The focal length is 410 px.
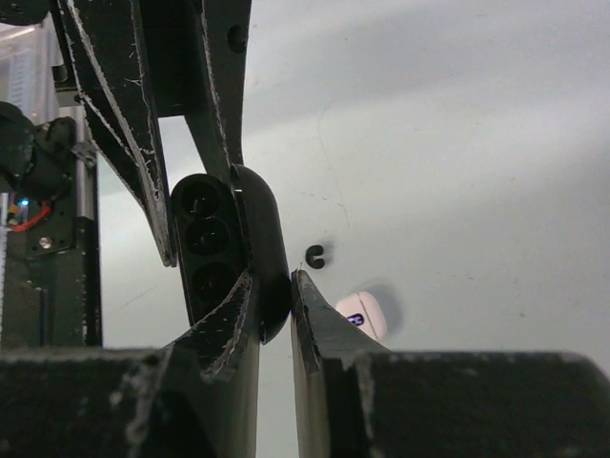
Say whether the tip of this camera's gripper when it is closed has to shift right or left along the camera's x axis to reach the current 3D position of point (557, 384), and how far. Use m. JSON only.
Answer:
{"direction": "right", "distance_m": 0.031}

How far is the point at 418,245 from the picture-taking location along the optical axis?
45.1 cm

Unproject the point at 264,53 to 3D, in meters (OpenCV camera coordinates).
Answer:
(-0.056, -0.239, 0.558)

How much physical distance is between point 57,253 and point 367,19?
0.508 metres

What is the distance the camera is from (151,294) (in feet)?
1.568

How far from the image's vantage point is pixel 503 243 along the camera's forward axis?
0.440 metres

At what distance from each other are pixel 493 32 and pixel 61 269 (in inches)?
24.17

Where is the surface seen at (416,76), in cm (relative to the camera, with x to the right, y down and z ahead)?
(13.7, -18.7, 51.3)

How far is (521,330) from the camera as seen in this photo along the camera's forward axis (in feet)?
1.354

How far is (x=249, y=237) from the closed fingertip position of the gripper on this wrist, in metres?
0.018

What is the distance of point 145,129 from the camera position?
14.2 centimetres

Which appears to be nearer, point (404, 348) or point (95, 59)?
point (95, 59)

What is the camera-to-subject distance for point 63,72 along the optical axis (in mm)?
166

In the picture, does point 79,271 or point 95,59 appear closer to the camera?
point 95,59

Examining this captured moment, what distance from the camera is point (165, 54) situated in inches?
6.65

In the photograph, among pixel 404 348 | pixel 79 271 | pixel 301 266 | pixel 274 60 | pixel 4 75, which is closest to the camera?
pixel 404 348

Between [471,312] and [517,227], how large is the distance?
4.06 inches

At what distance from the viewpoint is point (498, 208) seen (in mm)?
452

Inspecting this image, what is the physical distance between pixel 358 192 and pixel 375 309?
5.43 inches

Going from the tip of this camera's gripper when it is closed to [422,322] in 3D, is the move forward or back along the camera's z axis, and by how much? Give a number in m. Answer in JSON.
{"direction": "forward", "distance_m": 0.279}

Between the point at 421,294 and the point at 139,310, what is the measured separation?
32.1 centimetres

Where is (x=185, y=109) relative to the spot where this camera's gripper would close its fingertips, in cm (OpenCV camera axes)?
(-4.8, -7.6, 4.7)

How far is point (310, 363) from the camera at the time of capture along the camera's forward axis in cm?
7.3

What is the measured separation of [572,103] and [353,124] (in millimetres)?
242

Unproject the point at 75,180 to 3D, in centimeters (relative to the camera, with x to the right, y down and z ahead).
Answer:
(-30.7, -6.4, 52.8)

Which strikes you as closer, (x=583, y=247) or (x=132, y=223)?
(x=583, y=247)

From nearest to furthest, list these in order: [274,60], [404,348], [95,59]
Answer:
1. [95,59]
2. [404,348]
3. [274,60]
